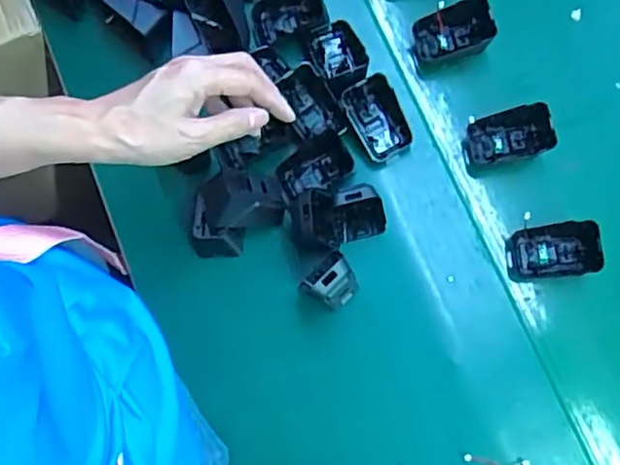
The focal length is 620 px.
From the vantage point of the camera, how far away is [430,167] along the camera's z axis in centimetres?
56.9

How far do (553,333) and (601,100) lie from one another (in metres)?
0.221

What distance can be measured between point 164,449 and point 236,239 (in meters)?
0.194

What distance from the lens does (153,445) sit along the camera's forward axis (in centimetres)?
38.9

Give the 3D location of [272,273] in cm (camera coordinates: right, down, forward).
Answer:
(-3.4, 3.7, 55.1)

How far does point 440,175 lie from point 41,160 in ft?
1.102

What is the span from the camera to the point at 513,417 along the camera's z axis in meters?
0.513

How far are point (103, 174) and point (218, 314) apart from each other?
15.5cm

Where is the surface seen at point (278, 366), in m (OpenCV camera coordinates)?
(-0.027, 0.116, 0.541)

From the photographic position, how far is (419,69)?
59.6 centimetres

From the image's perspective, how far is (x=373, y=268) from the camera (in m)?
0.545

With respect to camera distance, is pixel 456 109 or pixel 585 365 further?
pixel 456 109

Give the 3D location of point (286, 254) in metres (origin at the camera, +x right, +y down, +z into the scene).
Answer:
(-0.021, 0.019, 0.551)

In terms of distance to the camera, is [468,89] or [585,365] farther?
[468,89]

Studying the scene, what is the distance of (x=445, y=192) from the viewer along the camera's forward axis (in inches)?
22.09

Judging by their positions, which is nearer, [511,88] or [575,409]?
[575,409]

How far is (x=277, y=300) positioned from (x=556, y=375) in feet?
0.808

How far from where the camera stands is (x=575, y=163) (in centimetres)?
56.9

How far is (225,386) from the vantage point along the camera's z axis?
1.768 feet

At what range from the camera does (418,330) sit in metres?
0.536

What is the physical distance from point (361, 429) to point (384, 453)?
27mm
